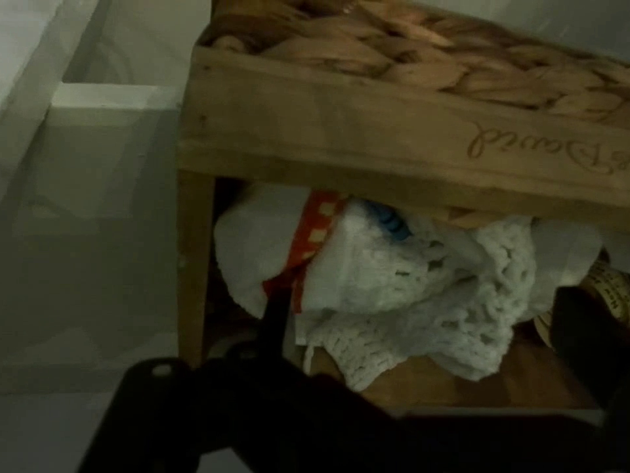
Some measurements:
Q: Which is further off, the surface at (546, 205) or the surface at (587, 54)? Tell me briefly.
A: The surface at (587, 54) is deeper.
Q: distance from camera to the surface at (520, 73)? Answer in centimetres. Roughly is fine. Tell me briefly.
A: Depth: 19 cm.
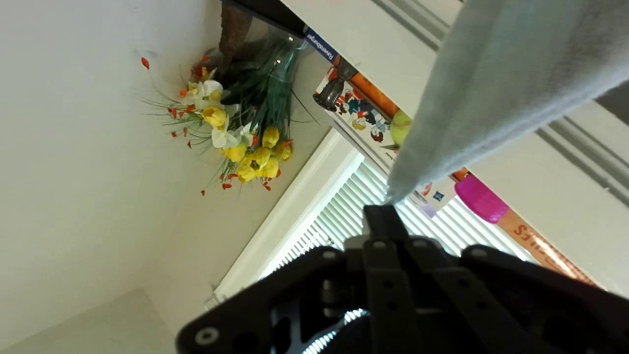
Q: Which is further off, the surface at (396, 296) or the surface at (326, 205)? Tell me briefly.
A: The surface at (326, 205) is deeper.
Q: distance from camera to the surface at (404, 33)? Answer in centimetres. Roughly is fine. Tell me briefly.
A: Depth: 36 cm.
